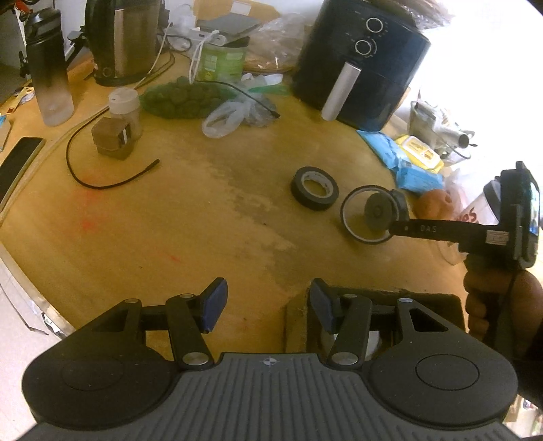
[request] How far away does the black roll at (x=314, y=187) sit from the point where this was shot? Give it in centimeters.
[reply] 38.9
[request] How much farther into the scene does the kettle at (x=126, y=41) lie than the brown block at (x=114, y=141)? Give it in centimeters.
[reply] 6.4
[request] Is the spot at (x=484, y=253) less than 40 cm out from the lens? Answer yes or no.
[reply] Yes
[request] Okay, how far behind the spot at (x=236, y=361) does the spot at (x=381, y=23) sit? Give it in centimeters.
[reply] 24.9
